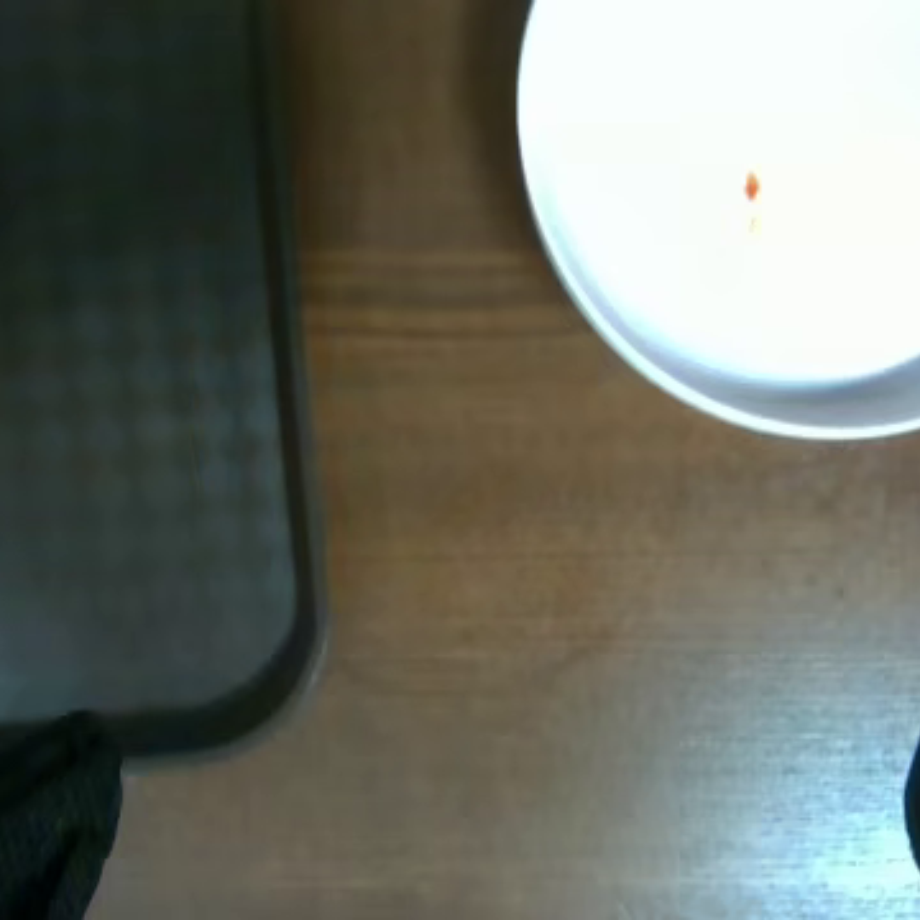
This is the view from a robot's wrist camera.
### For alignment with the small black tray at (8,509), would you move the gripper left or right?
Left

### How far ahead of the fingertips is the small black tray at (8,509), measured along the gripper's pointing direction? Roughly is fine.
7 in

